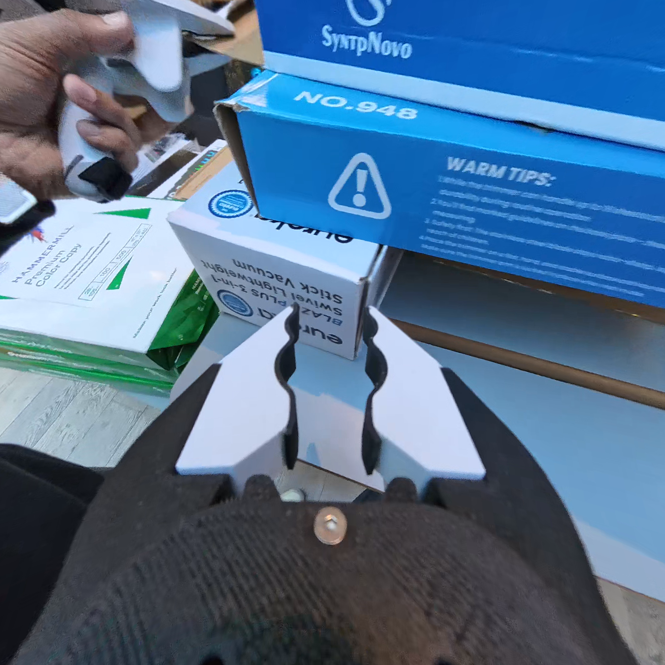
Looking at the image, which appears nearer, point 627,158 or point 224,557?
point 224,557

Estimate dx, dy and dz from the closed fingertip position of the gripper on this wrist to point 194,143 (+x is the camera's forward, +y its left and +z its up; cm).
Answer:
(71.0, 42.8, 56.9)

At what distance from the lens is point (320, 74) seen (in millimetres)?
184

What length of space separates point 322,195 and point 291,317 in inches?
4.29

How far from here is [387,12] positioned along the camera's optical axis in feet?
0.488

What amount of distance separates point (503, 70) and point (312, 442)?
0.943ft

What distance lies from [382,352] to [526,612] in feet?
0.226

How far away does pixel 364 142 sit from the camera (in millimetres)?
155

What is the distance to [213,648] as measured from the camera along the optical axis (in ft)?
0.123

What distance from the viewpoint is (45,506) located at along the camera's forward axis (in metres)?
0.220

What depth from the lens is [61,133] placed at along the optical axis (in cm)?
18.0

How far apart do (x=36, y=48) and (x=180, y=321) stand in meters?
0.261

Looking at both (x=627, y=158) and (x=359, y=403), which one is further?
(x=359, y=403)

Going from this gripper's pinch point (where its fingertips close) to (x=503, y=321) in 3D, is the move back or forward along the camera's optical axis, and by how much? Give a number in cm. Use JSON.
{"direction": "forward", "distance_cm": 17.2}

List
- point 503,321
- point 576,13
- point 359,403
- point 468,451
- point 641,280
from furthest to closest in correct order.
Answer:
point 503,321, point 359,403, point 641,280, point 576,13, point 468,451

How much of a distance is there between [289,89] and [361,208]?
87 mm

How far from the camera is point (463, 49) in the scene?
147 mm

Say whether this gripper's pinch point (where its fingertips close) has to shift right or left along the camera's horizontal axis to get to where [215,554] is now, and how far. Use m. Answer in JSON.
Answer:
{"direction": "left", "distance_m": 0.019}

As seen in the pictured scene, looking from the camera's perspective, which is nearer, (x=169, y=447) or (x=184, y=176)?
(x=169, y=447)

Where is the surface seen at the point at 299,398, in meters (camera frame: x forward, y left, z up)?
(0.283, 0.034, -0.067)

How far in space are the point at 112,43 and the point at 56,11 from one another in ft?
0.085

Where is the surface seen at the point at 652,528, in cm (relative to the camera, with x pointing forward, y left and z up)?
(22.3, -25.5, -15.6)

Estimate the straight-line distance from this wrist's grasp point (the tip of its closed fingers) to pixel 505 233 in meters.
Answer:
0.116

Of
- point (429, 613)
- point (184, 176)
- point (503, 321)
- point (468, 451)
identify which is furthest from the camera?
point (184, 176)

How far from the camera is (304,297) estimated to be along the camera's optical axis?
0.759 ft

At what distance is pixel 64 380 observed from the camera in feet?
4.158

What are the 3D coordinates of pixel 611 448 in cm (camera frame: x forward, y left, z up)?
(25.3, -25.3, -10.6)
